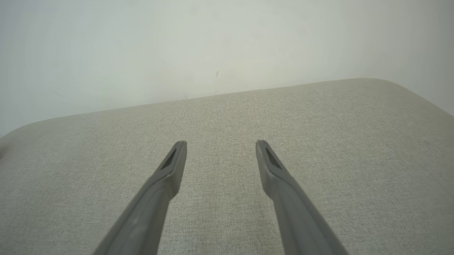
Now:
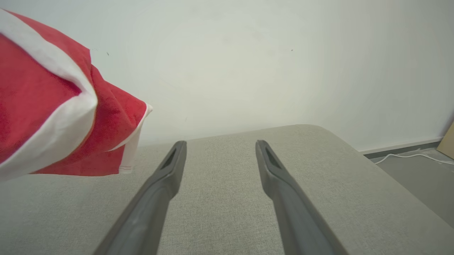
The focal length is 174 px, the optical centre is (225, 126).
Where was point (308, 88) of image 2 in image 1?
[374, 32]
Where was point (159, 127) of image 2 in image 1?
[188, 83]
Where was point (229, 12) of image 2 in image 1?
out of view
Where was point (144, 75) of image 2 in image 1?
[170, 17]
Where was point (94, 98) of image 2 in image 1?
out of view
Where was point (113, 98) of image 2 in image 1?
moved
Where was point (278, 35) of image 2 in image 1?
out of view
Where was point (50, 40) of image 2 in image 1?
moved
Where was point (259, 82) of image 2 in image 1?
[311, 24]
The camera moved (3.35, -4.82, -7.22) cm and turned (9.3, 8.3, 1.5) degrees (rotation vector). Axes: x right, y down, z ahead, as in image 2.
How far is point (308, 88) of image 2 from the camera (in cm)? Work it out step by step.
In image 1: (374, 32)
Lens distortion: too large to triangulate
Estimated depth ≈ 60.5 cm
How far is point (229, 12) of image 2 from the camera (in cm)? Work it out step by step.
In image 1: out of view, so can't triangulate
Estimated depth ≈ 47.4 cm
